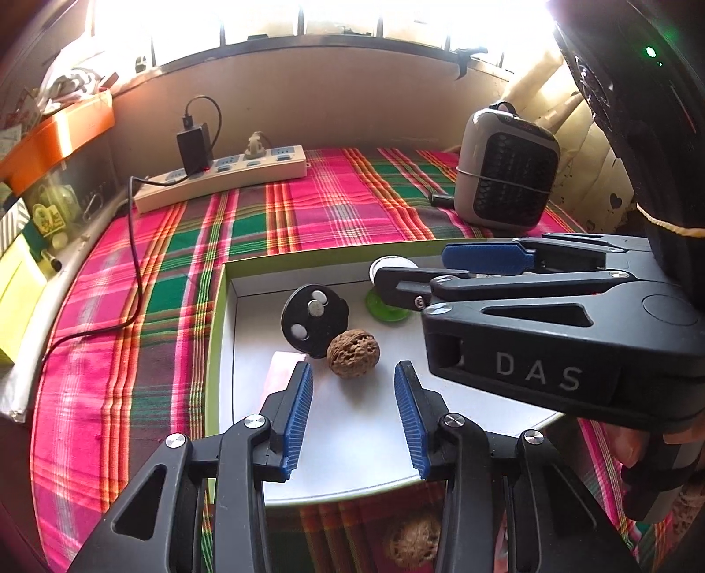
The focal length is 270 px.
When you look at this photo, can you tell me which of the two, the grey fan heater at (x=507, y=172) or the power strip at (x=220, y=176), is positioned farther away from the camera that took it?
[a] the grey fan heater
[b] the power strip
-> [b]
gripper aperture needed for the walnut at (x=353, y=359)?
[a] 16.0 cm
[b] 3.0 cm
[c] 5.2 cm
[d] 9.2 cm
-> [b]
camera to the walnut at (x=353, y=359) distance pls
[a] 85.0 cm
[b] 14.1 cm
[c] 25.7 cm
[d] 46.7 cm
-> [b]
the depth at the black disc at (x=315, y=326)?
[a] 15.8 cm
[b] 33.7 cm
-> [a]
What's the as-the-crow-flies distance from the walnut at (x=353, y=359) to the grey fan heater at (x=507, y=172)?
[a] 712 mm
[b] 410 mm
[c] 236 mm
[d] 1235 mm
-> [c]
